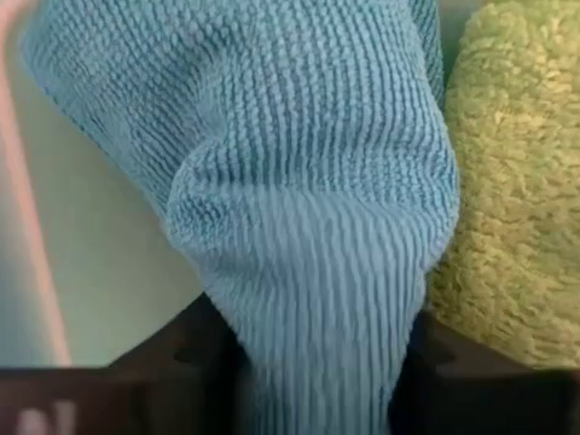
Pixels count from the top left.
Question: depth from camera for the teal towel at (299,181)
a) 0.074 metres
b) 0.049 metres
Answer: a

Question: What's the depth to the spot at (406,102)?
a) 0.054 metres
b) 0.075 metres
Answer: b

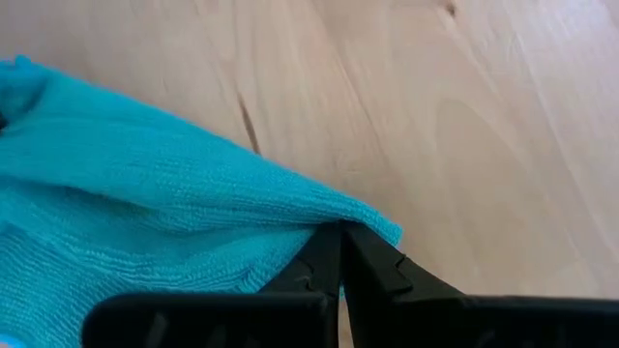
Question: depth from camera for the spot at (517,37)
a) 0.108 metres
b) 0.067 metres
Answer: a

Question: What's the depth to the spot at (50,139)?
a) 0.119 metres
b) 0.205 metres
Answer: a

